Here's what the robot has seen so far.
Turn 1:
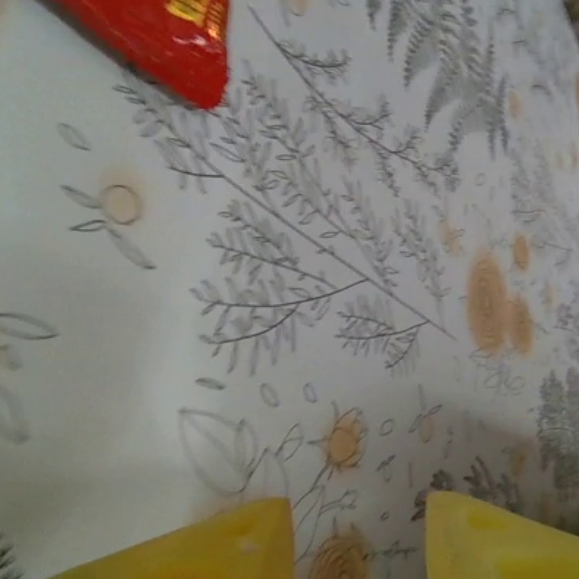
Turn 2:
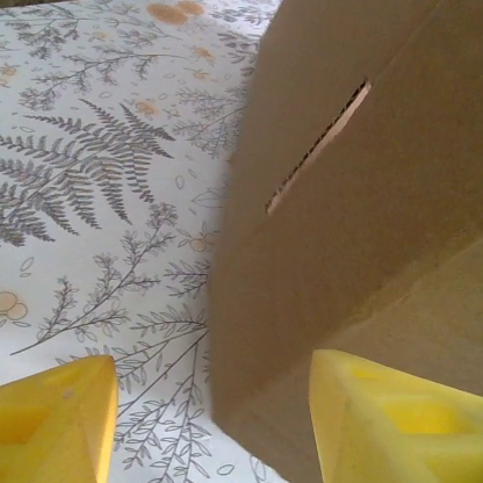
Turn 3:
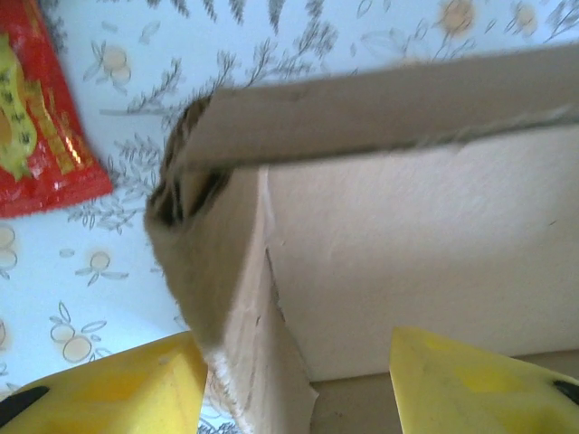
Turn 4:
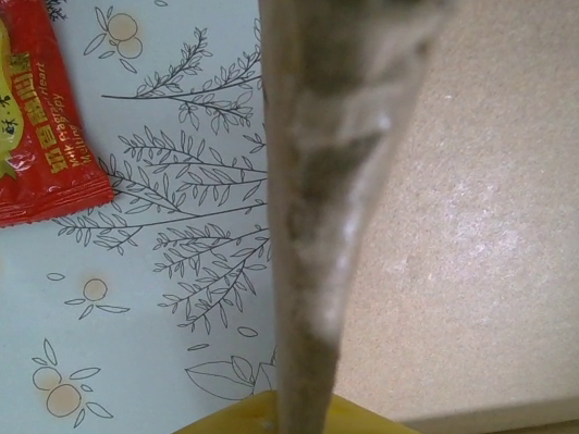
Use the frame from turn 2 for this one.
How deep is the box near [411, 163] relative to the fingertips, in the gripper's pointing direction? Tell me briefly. Something like 4.2 cm.
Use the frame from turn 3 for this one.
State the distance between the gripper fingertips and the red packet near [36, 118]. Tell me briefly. About 14.2 cm straight-line.
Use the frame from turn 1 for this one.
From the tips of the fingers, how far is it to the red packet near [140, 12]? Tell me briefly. My estimate: 10.4 cm.
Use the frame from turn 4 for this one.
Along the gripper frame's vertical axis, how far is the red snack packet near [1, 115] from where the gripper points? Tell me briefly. Target offset 5.4 cm up.
